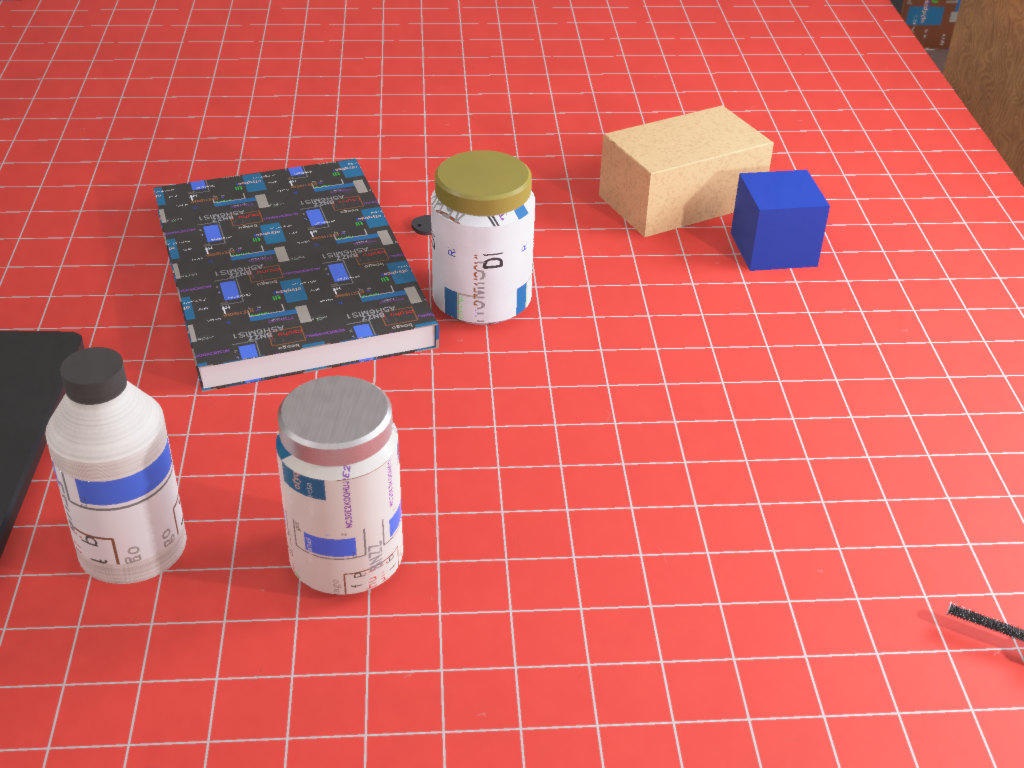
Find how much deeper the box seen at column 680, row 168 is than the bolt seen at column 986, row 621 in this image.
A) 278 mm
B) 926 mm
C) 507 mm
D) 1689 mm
A
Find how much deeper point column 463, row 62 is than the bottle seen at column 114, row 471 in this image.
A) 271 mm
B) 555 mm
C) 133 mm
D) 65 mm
B
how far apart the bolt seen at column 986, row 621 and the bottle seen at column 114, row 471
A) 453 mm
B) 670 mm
A
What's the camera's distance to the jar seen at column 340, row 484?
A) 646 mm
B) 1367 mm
A
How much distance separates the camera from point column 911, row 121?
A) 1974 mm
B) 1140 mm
B
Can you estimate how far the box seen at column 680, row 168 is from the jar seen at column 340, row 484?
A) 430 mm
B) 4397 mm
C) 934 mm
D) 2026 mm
A
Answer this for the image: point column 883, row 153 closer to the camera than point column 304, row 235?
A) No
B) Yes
A
